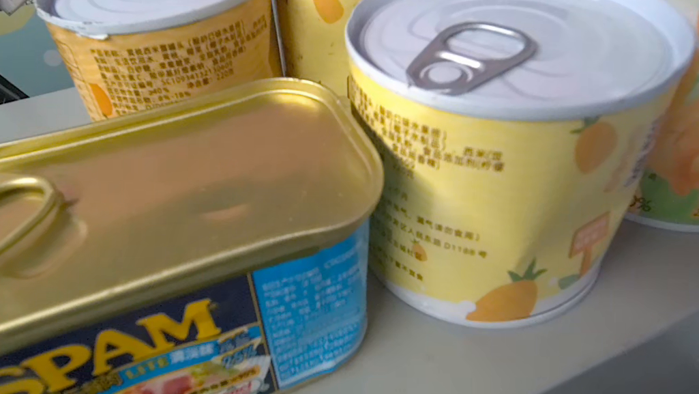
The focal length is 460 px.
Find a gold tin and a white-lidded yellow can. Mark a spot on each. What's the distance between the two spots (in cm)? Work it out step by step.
Gold tin: pixel (116, 274), depth ≈ 7.8 cm
White-lidded yellow can: pixel (515, 67), depth ≈ 9.6 cm
Offset across the image ≈ 8.5 cm
Depth offset = 9.6 − 7.8 = 1.8 cm
Total distance = √(offset across the image² + depth offset²) = √(8.5² + 1.8²) = 8.7 cm
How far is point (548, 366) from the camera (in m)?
0.113
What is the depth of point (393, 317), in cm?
12.7
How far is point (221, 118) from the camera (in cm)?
11.3
